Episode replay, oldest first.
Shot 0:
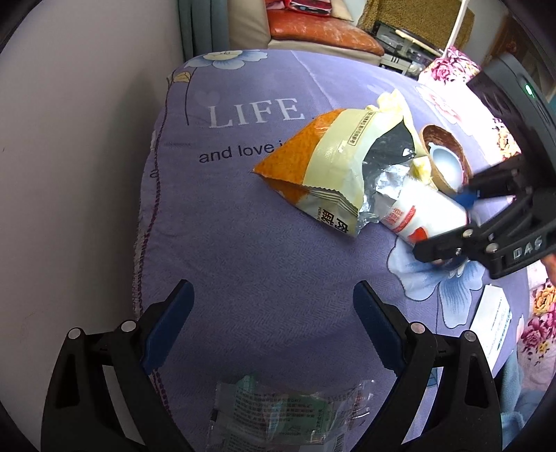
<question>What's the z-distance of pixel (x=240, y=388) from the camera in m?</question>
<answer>About 0.106 m.</answer>
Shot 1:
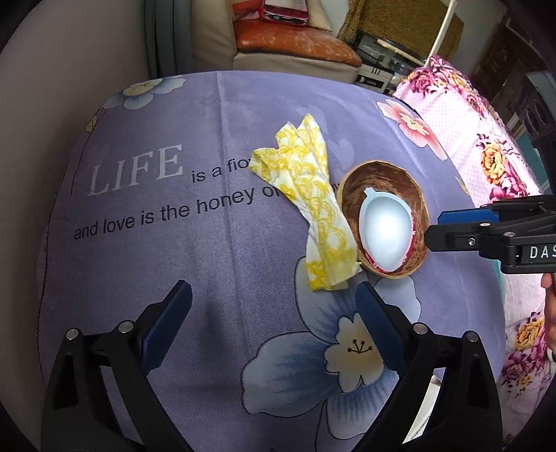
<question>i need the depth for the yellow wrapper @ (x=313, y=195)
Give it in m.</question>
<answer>0.152 m, roughly.</answer>
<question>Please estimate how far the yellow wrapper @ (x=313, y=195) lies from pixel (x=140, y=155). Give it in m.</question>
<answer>~0.170 m</answer>
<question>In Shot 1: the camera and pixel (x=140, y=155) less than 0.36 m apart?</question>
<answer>yes</answer>
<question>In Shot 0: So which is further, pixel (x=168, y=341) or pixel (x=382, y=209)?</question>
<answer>Pixel (x=382, y=209) sits farther back.</answer>
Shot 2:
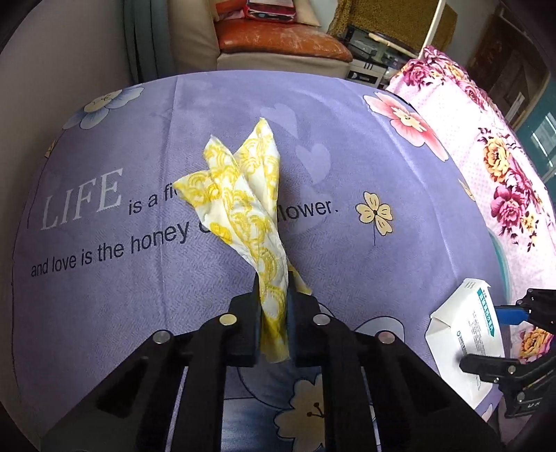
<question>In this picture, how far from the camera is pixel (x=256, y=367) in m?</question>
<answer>It's roughly 0.103 m from the lens.</answer>
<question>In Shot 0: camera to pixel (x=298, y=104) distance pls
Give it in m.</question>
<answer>0.218 m or so.</answer>
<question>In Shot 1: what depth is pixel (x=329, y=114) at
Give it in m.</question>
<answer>I'd say 0.249 m.</answer>
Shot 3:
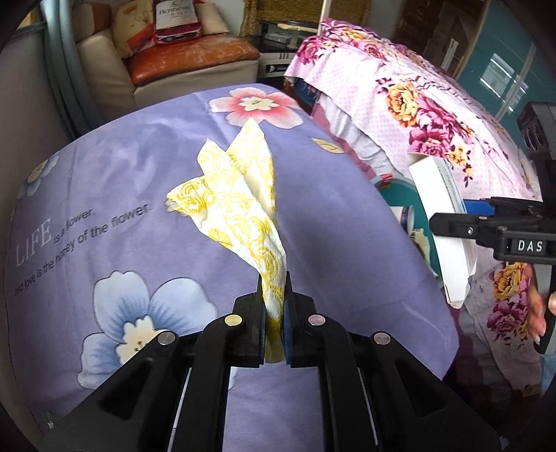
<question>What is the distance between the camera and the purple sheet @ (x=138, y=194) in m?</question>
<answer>0.215 m from the camera.</answer>
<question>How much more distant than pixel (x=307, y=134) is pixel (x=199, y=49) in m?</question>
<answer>Something like 0.429 m.</answer>
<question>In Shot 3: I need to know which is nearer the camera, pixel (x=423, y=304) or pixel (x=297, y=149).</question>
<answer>Pixel (x=423, y=304) is the nearer one.</answer>
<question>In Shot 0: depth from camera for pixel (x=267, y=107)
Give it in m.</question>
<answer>Roughly 0.211 m.</answer>
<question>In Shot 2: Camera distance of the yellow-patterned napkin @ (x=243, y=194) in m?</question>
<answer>0.116 m.</answer>
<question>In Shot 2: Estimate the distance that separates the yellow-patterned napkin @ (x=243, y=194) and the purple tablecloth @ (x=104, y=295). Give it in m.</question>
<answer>About 0.117 m.</answer>
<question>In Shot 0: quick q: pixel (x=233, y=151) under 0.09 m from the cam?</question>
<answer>no</answer>
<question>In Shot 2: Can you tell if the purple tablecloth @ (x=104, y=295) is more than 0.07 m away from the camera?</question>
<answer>yes</answer>
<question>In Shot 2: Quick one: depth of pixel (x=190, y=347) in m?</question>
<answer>Looks like 0.066 m.</answer>
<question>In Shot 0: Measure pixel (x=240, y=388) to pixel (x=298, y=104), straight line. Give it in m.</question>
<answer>~0.274 m</answer>
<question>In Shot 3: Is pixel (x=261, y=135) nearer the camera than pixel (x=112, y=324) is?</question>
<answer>yes</answer>
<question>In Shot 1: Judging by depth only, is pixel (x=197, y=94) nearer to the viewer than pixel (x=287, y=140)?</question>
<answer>no</answer>
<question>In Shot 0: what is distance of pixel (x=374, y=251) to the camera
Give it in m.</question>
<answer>0.155 m, roughly.</answer>
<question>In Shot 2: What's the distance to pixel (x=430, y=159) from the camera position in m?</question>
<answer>Close to 0.213 m.</answer>
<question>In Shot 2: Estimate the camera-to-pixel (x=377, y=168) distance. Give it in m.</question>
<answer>Looks like 0.191 m.</answer>
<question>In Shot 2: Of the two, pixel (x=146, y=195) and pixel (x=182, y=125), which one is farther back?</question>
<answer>Pixel (x=182, y=125) is further.</answer>
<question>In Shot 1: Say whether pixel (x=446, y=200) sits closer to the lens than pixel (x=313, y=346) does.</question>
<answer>no</answer>
